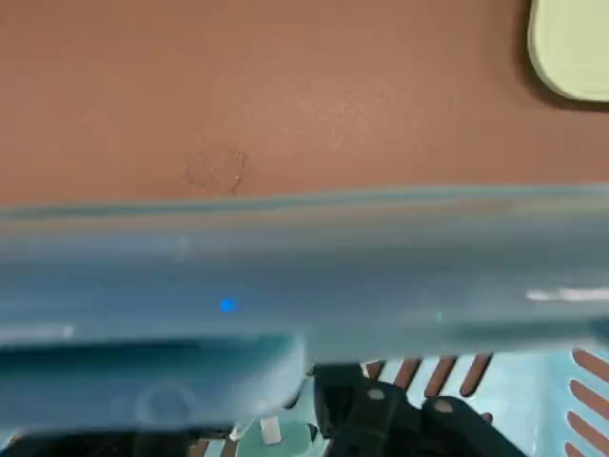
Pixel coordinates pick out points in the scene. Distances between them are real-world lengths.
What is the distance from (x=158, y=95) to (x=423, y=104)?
143 millimetres

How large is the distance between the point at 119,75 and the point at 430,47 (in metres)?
0.166

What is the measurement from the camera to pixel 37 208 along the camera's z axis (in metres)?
0.197

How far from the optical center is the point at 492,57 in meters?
0.197

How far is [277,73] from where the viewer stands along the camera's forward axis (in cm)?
19.5

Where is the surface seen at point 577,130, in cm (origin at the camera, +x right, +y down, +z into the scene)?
(15.1, -5.7, 20.4)

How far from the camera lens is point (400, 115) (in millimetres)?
200

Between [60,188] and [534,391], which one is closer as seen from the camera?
[60,188]

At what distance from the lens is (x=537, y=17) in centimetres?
18.7

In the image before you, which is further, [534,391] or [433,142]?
[534,391]

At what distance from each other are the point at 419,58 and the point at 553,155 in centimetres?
9.4

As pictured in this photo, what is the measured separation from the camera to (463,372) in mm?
223

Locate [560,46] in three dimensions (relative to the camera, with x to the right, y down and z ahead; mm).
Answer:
(136, -100, 196)

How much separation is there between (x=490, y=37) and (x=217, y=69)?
14.7cm

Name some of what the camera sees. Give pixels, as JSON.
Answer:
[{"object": "blurred pale grey block", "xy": [163, 396]}]

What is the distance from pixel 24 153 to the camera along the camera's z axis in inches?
7.74

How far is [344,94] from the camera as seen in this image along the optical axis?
198 millimetres
